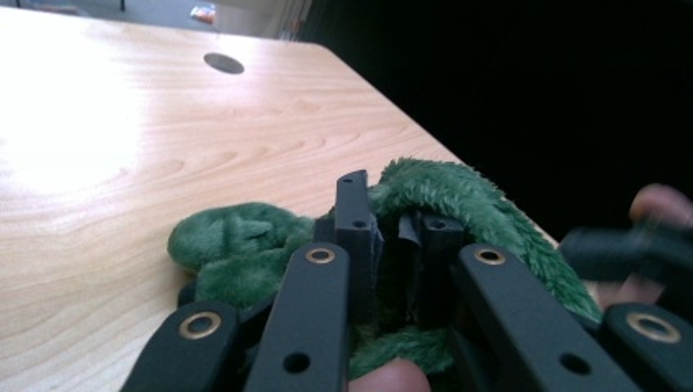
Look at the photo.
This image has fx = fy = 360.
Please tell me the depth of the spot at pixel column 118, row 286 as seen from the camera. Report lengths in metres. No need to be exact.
0.20 metres
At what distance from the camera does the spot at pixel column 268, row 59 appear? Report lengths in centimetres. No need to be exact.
51 centimetres
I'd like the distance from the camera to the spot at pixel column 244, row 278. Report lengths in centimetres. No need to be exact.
17 centimetres
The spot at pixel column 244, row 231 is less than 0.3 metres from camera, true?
yes
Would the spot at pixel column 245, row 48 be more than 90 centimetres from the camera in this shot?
no
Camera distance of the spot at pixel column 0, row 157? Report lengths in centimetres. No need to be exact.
22 centimetres
